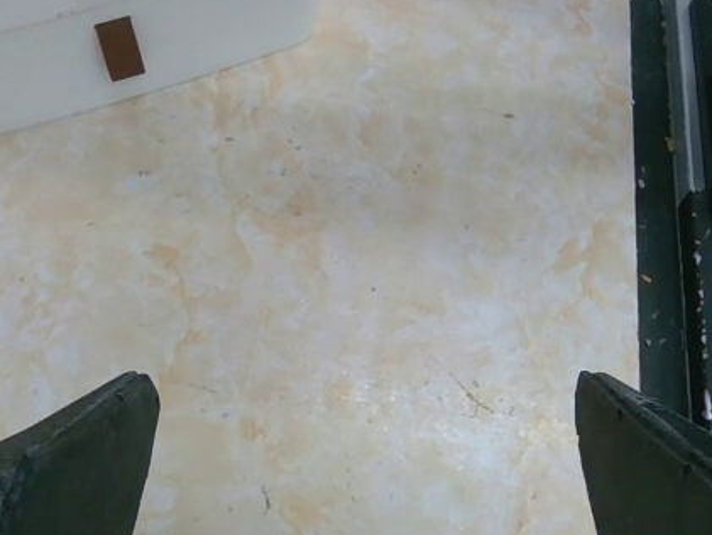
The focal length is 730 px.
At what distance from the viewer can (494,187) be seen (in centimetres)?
45.9

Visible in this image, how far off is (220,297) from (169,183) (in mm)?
81

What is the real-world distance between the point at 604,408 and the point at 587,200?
35.2 centimetres

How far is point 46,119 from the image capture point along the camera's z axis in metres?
0.447

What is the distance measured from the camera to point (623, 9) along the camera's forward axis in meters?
0.543

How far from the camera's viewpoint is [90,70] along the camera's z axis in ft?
1.406

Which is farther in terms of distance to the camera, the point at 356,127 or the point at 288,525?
the point at 356,127

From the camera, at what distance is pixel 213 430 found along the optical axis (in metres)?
0.373

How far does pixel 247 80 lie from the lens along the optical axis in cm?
48.0

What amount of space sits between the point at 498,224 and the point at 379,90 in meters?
0.121

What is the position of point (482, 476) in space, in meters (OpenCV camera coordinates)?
(0.066, 0.108, 0.374)

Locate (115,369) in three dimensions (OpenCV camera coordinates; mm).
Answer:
(-126, 54, 383)

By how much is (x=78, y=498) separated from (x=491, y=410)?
12.09 inches

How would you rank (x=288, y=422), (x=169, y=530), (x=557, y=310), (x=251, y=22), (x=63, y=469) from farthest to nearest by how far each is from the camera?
1. (x=251, y=22)
2. (x=557, y=310)
3. (x=288, y=422)
4. (x=169, y=530)
5. (x=63, y=469)

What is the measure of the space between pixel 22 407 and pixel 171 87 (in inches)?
8.57

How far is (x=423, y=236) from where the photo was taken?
43.8cm

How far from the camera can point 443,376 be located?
398 mm

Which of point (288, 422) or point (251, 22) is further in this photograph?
point (251, 22)

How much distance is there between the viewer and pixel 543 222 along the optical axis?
451mm

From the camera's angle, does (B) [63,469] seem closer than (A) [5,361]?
Yes

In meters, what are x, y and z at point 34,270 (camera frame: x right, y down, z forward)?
(-0.178, 0.002, 0.405)

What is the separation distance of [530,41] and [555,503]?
31.8cm

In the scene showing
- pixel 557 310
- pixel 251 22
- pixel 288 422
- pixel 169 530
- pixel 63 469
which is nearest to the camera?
pixel 63 469
